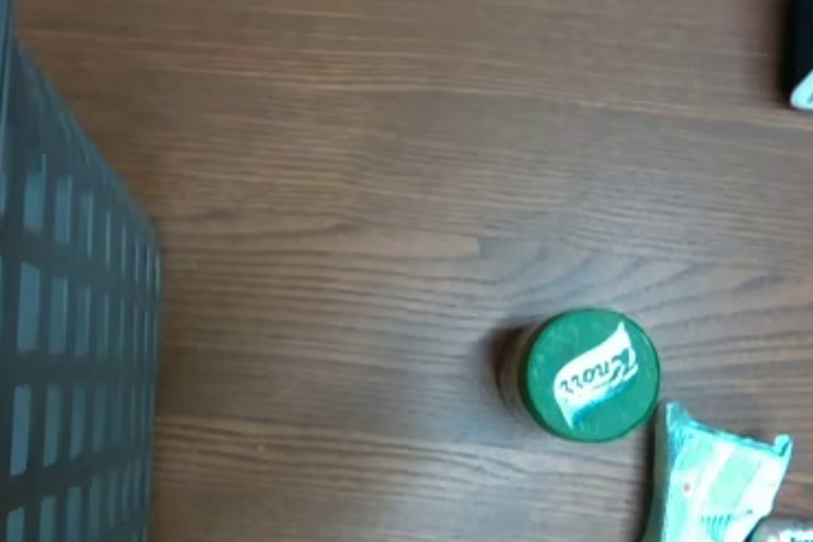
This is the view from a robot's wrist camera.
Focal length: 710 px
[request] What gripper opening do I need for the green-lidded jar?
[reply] 6.7 centimetres
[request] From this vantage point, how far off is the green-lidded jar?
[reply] 33.5 centimetres
